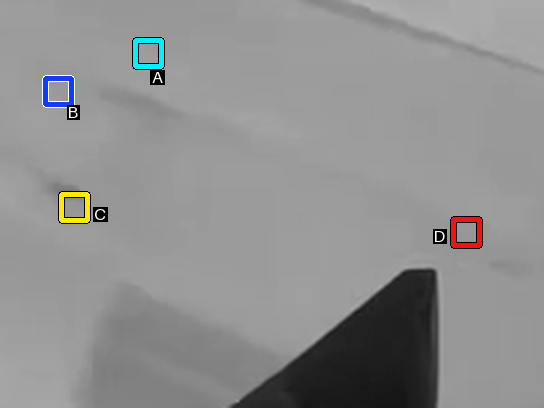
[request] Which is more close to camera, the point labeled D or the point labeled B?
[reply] the point labeled D
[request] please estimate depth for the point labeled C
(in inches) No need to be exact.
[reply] 11 inches
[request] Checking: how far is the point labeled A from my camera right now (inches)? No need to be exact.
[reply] 10 inches
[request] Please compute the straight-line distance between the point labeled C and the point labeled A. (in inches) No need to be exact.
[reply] 2 inches
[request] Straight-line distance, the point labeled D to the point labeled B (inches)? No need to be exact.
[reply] 5 inches
